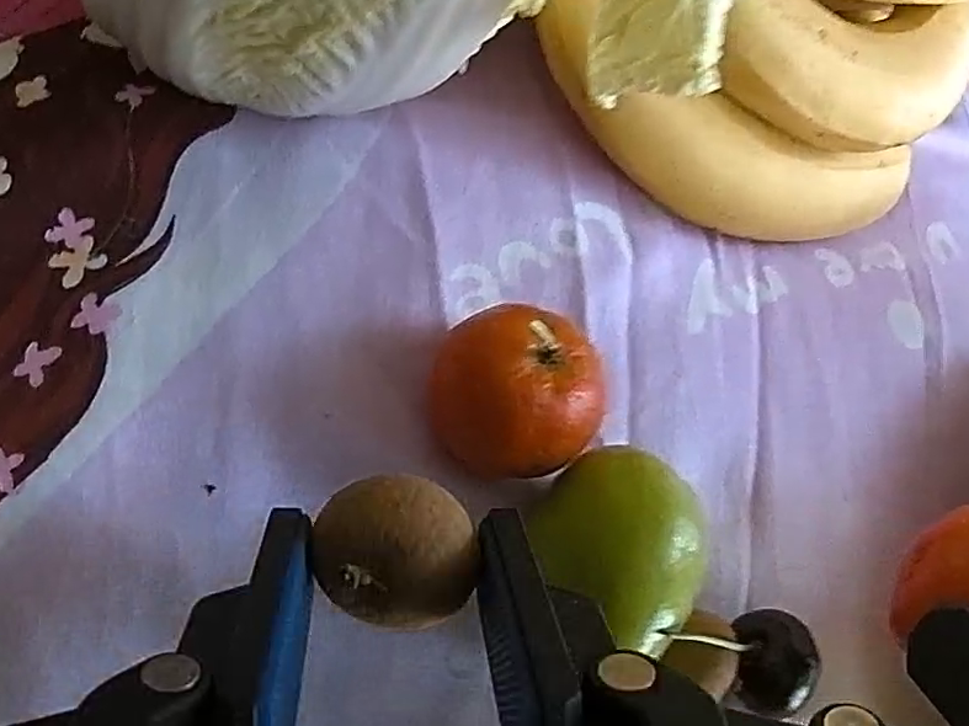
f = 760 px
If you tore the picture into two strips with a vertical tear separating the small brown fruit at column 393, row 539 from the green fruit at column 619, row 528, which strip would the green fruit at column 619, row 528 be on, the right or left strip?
Right.
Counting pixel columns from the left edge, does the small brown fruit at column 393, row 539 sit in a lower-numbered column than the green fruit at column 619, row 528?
Yes.
